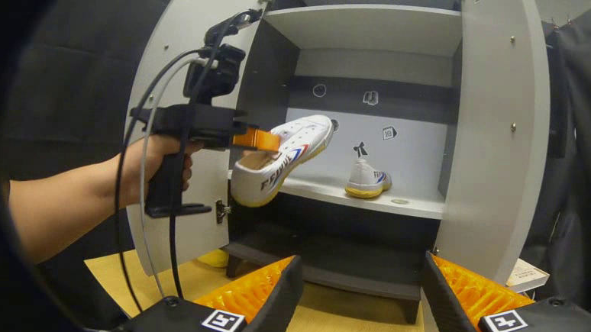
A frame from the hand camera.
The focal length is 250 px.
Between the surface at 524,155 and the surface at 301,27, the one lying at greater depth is the surface at 301,27.
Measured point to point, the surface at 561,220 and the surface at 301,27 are 48.5 inches apart.
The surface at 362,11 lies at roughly 16.6 inches from the camera.
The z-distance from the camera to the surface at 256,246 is 21.9 inches.
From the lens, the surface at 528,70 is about 4.1 inches away.
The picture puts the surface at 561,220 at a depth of 19.7 inches.
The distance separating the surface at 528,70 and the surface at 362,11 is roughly 17.3 inches.
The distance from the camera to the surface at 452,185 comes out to 13.0 inches.
